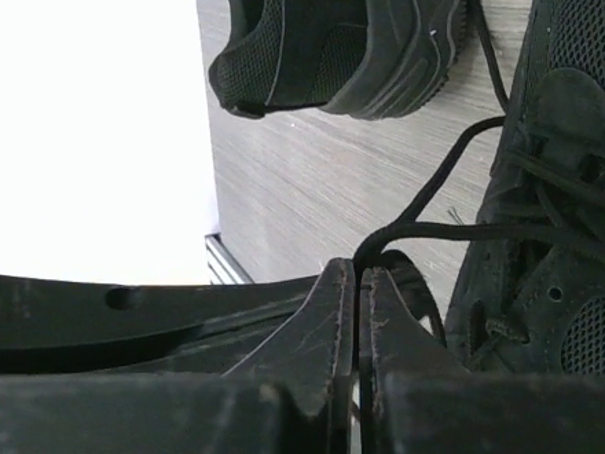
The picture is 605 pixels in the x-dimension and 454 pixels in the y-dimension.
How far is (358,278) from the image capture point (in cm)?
12.7

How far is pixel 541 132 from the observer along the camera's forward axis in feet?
0.516

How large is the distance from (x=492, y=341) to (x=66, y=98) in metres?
0.690

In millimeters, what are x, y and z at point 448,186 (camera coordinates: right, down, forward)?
(80, -22, 317)

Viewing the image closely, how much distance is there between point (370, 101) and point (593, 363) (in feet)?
0.554

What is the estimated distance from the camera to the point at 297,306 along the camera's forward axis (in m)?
0.163

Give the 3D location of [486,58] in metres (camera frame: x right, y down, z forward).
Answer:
(0.085, -0.077, 0.262)

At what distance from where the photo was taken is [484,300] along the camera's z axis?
175 mm

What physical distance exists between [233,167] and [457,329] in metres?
0.532

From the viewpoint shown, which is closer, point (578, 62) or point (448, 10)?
point (578, 62)

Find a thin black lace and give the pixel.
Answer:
(436,180)

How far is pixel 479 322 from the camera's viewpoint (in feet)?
0.573

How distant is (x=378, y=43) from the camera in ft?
0.858

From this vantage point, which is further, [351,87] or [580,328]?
[351,87]

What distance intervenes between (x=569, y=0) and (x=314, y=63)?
13.6 cm

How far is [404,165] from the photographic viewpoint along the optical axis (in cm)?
35.4

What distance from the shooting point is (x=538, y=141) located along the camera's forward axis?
159mm

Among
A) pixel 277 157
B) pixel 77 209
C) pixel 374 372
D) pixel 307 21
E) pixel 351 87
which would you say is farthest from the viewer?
pixel 77 209
